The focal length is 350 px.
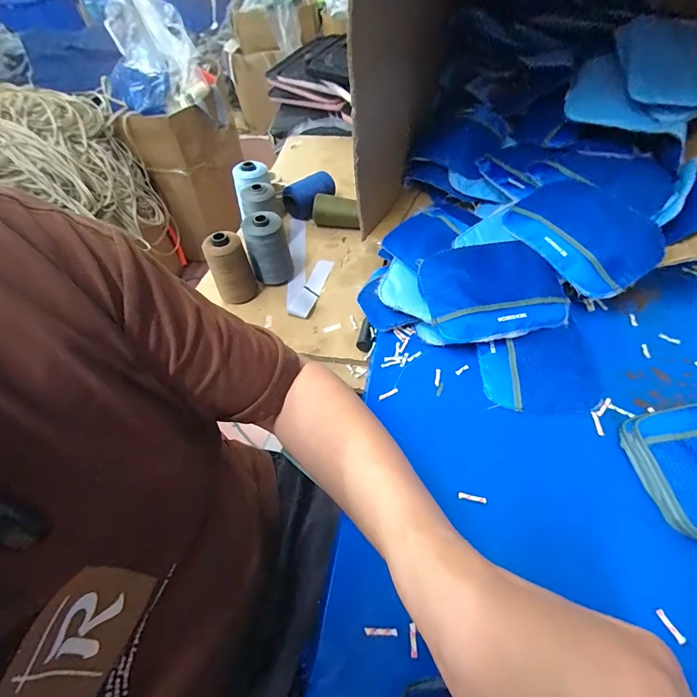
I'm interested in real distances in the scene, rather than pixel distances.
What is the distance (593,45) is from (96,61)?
158.7 cm

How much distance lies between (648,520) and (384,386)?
31.2cm

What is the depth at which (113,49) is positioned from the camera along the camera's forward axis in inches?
48.67

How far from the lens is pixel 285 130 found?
3.364 feet

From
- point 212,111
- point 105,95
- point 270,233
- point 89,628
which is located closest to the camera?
point 89,628

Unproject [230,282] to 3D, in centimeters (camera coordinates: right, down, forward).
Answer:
(-19.1, -10.7, 56.9)

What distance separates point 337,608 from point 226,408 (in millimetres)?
216

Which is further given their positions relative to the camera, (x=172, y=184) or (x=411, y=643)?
(x=172, y=184)

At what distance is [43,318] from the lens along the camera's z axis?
183 mm

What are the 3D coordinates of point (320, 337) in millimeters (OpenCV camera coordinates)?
(-44, -18, 563)

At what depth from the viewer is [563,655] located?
0.137 metres

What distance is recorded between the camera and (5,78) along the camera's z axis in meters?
1.215

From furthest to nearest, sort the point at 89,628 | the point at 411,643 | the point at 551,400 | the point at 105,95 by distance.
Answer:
the point at 105,95 > the point at 551,400 > the point at 411,643 > the point at 89,628

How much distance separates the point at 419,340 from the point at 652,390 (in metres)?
0.307

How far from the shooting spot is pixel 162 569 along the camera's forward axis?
0.913 feet

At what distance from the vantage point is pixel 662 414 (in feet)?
1.306

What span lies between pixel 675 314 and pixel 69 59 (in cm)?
193.5

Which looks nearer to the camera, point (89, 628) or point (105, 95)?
point (89, 628)

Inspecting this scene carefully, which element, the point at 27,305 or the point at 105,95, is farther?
the point at 105,95

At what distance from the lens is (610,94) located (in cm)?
57.5

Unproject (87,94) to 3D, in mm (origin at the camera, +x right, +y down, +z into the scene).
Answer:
(-886, -860, 1200)

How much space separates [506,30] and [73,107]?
135.5 cm

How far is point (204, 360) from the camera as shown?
0.261 meters
